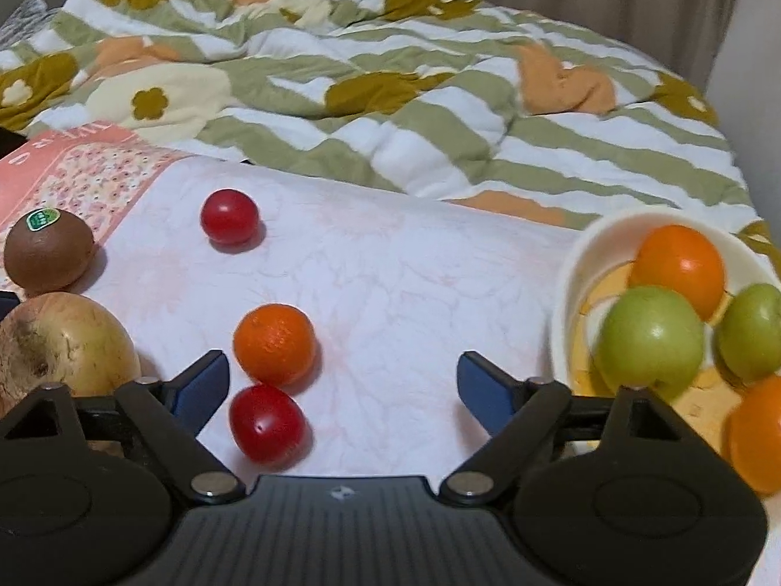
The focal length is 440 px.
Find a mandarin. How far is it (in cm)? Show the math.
Position in the image: (274, 341)
Endpoints: (257, 307), (294, 382)
Apparent size = sqrt((294 - 257)^2 + (382 - 307)^2) = 84 px
Actual size ≈ 3.5 cm
Depth = focal length * actual size / apparent size = 440 * 3.5 / 84 = 18.3 cm
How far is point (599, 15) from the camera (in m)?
0.978
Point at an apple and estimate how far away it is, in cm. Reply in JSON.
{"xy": [66, 338], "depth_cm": 14.0}
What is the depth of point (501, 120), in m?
0.604
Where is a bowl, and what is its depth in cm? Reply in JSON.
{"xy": [592, 275], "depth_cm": 20.1}
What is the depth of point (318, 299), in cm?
21.8
